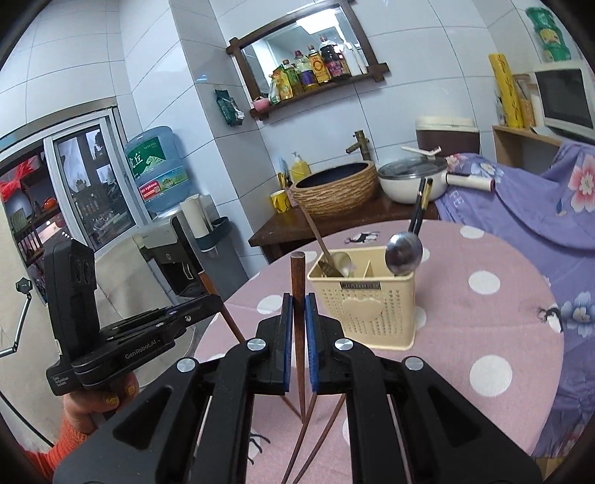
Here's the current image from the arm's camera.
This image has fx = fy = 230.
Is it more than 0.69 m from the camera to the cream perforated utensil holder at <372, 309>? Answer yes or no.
No
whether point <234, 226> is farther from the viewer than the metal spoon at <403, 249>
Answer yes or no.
Yes
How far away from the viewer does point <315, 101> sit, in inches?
Roughly 40.8 in.
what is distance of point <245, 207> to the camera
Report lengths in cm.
Its depth is about 104.9 cm.
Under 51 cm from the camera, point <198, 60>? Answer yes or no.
No
